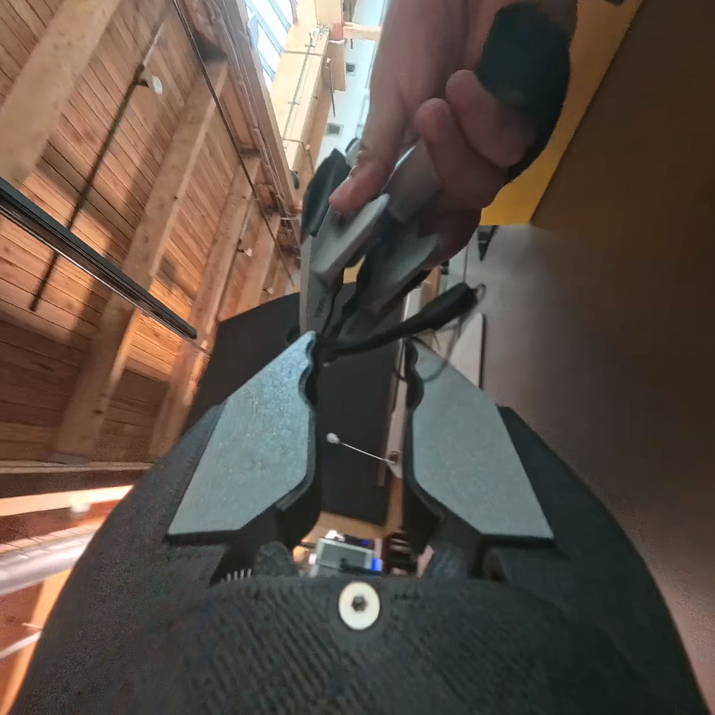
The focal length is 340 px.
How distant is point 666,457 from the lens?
130 mm

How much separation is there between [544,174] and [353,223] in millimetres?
208

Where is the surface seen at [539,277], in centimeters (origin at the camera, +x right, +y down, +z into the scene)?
(14.8, -6.4, 27.7)

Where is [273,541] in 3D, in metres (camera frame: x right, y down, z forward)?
(-0.017, 0.037, 0.067)

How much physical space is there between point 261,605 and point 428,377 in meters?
0.073

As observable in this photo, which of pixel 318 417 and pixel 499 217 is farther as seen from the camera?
pixel 318 417

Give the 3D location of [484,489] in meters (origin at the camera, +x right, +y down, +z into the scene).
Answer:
(0.027, 0.028, 0.070)

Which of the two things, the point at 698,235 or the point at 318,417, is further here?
the point at 318,417

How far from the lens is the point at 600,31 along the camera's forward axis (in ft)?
0.680

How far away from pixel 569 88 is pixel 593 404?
0.210 m

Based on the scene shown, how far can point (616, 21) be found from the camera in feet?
0.668

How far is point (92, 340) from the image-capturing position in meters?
3.084

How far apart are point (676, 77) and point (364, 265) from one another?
170 millimetres

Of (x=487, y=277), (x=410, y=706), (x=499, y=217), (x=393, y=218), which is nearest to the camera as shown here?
(x=410, y=706)

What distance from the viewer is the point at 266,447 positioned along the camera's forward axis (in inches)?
3.18

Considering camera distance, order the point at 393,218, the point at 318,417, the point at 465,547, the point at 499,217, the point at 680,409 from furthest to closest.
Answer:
the point at 318,417, the point at 499,217, the point at 393,218, the point at 680,409, the point at 465,547

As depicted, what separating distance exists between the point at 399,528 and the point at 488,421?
10.22 inches

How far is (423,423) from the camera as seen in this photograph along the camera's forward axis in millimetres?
87

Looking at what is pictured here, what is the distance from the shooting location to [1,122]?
2.169 meters

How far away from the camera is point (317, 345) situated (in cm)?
12.6

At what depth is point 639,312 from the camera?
158 millimetres

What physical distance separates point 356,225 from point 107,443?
420.7cm

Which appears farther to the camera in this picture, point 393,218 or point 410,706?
point 393,218
